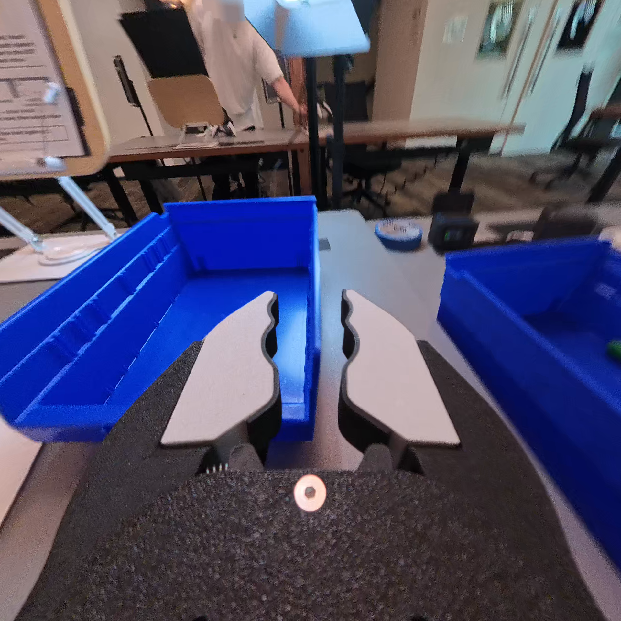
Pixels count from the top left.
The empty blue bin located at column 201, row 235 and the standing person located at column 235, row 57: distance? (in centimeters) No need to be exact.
178 cm

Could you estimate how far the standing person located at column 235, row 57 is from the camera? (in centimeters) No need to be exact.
150 cm

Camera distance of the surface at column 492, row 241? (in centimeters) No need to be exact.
52 cm

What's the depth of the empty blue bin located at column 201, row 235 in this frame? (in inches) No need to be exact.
15 in

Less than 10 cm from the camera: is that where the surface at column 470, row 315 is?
No

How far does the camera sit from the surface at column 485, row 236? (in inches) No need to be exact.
21 in

